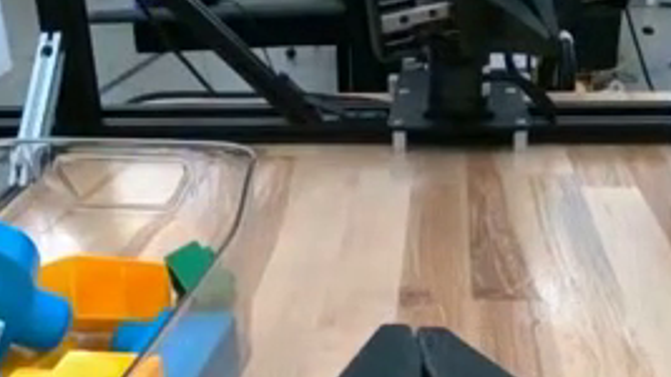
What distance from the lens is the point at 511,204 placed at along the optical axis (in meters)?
0.615

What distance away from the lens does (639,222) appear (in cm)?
57.2

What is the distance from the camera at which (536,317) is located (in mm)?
459

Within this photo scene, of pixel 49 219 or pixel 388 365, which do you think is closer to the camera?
pixel 388 365

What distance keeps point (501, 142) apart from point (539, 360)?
35.7 centimetres

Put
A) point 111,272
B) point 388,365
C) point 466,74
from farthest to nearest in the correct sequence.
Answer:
point 466,74, point 111,272, point 388,365

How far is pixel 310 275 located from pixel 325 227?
0.077 m

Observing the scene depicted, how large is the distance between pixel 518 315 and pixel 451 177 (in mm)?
228

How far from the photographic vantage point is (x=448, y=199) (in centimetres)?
62.6

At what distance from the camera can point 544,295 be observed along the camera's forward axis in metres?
0.481

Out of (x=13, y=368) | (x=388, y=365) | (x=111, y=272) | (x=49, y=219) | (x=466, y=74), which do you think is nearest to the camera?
(x=388, y=365)

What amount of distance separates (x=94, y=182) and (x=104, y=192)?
24 millimetres

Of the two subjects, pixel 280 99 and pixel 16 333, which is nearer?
pixel 16 333

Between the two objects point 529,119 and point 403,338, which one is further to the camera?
point 529,119

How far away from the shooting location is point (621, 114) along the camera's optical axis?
0.774 m

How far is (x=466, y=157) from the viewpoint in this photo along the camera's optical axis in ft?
2.359

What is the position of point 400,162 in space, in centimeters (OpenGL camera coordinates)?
(5.7, 2.2, -71.2)

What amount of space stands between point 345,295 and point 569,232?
175 millimetres

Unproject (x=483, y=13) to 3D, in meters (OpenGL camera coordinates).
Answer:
(0.096, 0.112, -0.532)

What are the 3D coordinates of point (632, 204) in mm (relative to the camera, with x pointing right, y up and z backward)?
(221, -13, -606)

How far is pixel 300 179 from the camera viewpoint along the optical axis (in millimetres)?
681

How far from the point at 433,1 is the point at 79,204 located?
31.2 centimetres

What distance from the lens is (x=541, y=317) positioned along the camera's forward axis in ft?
1.506
